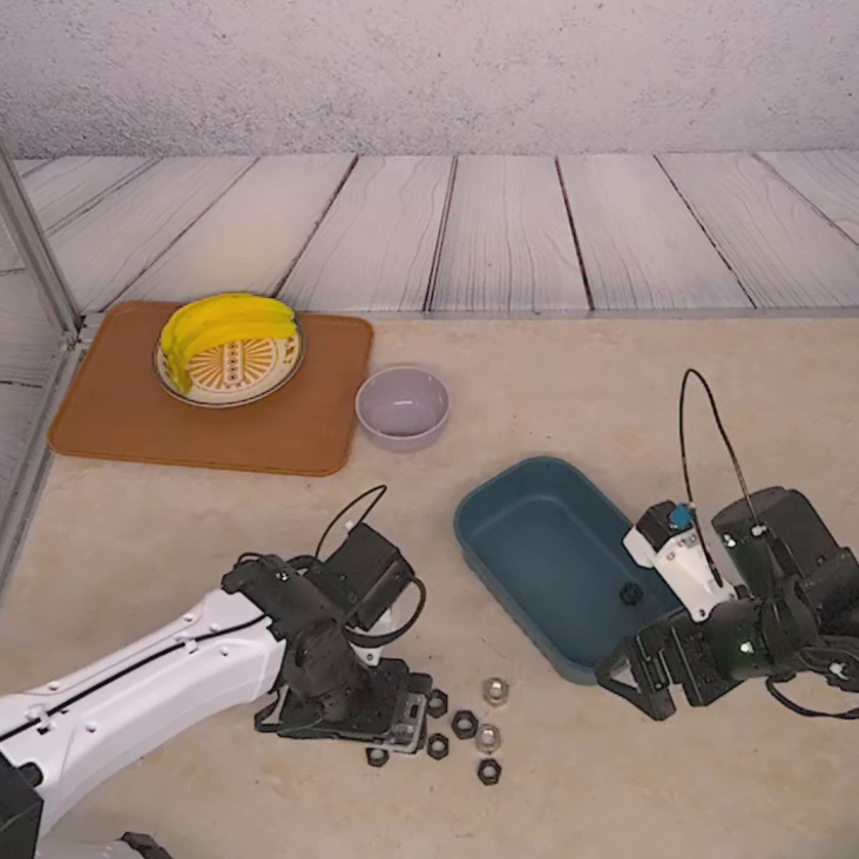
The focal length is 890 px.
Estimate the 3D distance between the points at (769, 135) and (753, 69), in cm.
9.3
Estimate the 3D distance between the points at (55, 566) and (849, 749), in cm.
85.5
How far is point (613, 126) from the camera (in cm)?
104.7
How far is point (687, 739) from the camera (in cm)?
86.2
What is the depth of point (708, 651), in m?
0.662
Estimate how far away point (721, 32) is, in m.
0.961
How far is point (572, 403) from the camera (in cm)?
113.7
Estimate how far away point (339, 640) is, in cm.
63.1
